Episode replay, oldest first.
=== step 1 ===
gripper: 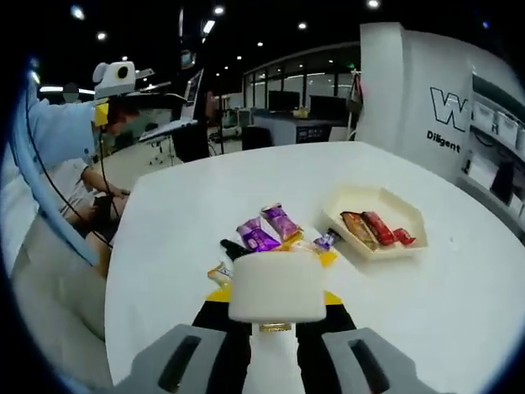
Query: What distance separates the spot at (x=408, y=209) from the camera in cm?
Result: 27.3 centimeters.
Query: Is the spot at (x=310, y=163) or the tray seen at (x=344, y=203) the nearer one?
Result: The tray seen at (x=344, y=203).
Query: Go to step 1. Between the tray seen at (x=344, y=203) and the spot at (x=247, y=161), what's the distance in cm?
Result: 35.3 centimeters.
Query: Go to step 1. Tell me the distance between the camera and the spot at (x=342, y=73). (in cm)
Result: 268.9 centimeters.
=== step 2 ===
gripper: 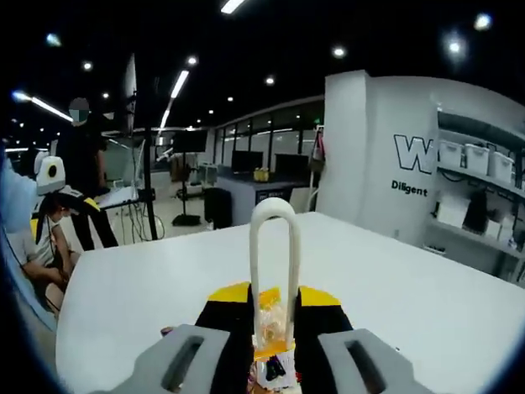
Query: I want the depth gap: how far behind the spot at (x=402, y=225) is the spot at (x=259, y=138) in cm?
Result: 297.3 centimeters.
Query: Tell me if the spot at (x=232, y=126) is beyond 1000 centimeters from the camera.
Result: Nope.
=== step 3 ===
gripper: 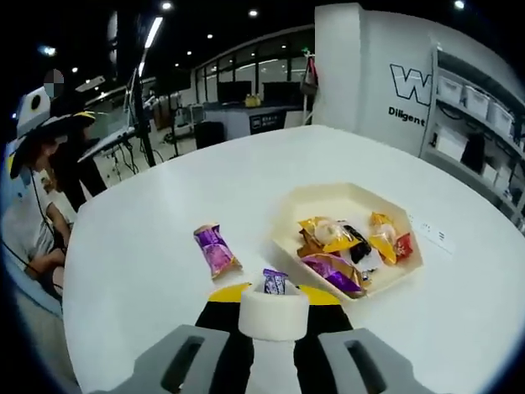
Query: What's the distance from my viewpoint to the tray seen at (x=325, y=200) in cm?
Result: 29.3 centimeters.
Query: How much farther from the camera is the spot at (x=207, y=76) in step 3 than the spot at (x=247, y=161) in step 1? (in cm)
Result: 403.1 centimeters.
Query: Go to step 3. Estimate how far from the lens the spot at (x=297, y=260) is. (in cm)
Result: 16.9 centimeters.
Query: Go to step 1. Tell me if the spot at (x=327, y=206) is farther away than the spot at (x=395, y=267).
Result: Yep.
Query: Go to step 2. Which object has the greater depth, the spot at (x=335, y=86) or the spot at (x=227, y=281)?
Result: The spot at (x=335, y=86).
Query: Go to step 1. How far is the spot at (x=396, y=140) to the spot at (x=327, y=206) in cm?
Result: 233.0 centimeters.
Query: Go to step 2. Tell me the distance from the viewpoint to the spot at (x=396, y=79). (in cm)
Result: 158.6 centimeters.
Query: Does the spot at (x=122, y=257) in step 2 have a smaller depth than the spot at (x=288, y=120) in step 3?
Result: Yep.
